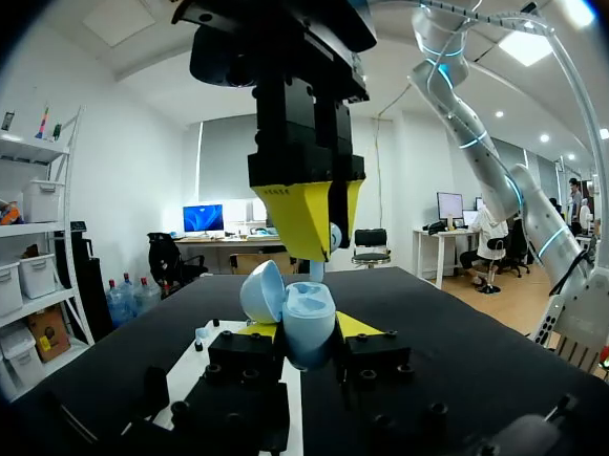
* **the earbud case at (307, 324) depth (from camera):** 9.3 cm
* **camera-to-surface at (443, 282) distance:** 236.7 cm
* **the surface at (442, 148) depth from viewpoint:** 259.1 cm
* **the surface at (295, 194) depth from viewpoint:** 7.3 cm
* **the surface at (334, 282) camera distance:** 59.6 cm
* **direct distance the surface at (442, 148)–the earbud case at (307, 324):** 340.8 cm
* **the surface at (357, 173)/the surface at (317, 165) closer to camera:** the surface at (317, 165)
